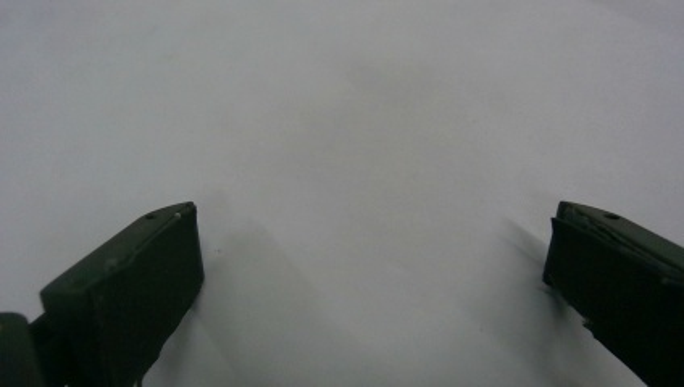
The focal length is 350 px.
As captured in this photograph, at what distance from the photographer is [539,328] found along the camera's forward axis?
0.295 ft

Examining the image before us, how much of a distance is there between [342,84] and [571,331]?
0.101m

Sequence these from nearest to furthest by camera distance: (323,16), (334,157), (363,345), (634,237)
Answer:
(634,237)
(363,345)
(334,157)
(323,16)

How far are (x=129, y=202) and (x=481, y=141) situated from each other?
112 millimetres

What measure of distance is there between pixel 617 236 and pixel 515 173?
45 millimetres

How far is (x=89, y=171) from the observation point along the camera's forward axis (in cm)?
11.1

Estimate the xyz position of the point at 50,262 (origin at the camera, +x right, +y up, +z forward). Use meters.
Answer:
(-0.082, -0.020, 0.099)

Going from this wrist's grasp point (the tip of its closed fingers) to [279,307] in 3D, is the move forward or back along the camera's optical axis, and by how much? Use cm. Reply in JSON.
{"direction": "back", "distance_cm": 2.0}

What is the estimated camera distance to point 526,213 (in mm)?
104

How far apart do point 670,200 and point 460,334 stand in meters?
0.078

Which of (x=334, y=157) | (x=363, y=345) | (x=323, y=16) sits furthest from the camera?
(x=323, y=16)

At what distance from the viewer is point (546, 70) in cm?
12.7

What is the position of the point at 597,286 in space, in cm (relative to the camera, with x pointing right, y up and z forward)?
(5.1, -1.9, 7.0)

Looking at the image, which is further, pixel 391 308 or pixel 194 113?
pixel 194 113

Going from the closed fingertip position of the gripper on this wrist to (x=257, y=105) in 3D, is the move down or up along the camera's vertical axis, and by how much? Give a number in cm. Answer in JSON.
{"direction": "up", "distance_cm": 3.7}

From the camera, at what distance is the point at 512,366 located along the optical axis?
0.086 metres

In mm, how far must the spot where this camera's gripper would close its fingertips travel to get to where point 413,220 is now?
16

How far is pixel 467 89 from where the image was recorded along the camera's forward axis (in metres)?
0.124

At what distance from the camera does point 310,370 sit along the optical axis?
8.6 centimetres

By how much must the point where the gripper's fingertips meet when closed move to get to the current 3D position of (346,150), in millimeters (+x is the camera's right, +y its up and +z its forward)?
(-7, 20, 1)

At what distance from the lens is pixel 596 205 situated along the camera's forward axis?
0.105 metres

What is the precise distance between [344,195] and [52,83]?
4.58 inches

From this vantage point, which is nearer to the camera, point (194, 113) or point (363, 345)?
point (363, 345)

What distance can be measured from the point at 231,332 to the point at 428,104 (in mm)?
94

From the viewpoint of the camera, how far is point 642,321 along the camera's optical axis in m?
0.061

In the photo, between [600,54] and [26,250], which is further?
[600,54]

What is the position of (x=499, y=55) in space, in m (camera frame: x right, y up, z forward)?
(0.059, 0.051, 0.130)
